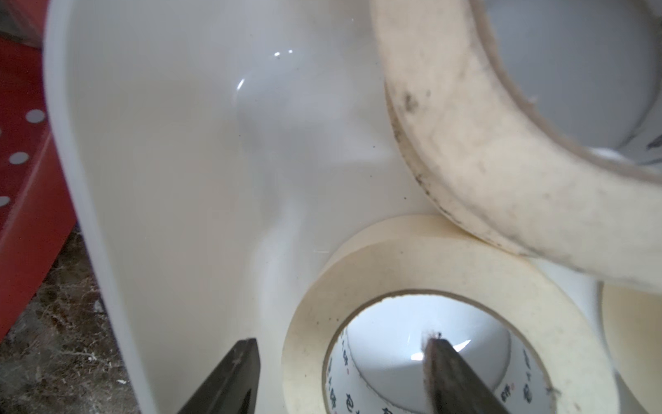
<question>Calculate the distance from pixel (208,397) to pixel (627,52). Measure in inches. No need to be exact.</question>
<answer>Approx. 7 inches</answer>
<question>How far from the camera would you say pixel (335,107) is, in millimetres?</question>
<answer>Approx. 129 millimetres</answer>
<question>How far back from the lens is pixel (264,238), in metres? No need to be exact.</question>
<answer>Approx. 0.15 metres</answer>
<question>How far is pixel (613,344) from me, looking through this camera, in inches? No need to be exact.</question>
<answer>Approx. 5 inches</answer>
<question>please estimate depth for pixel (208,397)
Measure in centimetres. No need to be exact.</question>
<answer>Approx. 7 centimetres</answer>
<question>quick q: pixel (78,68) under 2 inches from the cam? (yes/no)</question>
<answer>No</answer>
